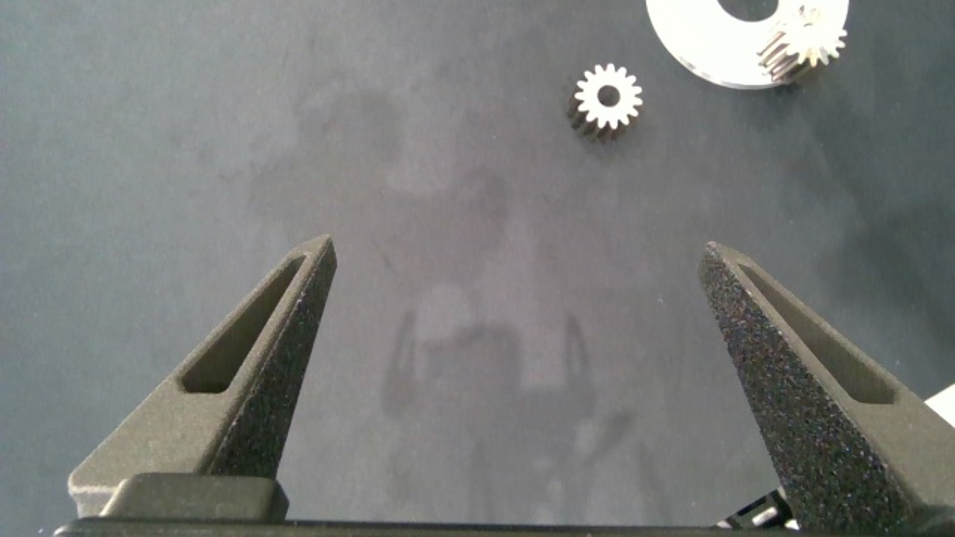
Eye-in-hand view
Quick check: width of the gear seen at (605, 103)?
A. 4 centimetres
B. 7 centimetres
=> A
